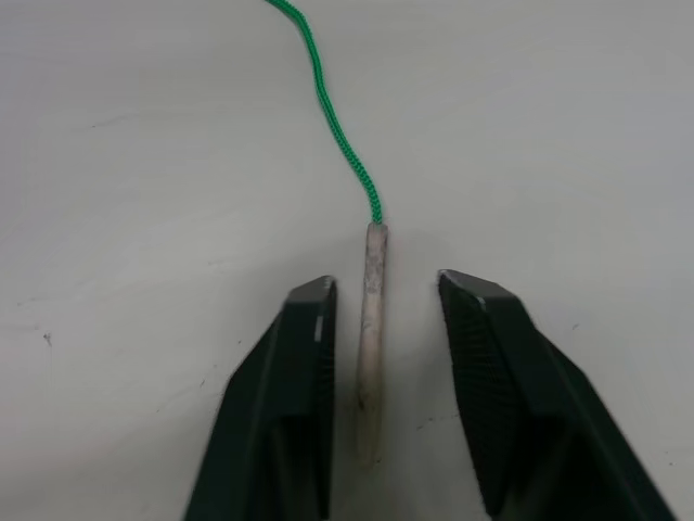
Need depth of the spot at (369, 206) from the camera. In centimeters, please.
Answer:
11.1 cm
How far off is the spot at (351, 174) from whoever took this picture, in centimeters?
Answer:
11.4 cm
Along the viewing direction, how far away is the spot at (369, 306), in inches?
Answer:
3.8 in
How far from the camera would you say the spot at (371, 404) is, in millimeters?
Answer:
88 mm
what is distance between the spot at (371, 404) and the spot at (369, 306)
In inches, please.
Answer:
0.8 in
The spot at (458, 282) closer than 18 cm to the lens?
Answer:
yes
